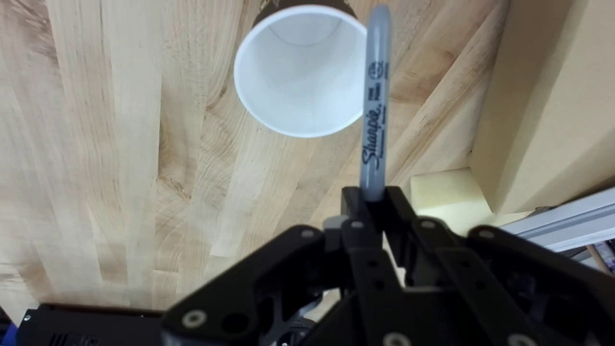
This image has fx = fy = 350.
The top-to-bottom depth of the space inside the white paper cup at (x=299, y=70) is 10 centimetres.
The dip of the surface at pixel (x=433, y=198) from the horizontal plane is 87°.
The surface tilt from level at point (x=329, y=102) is 85°.
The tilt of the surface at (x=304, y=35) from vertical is 87°.
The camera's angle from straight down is 50°.
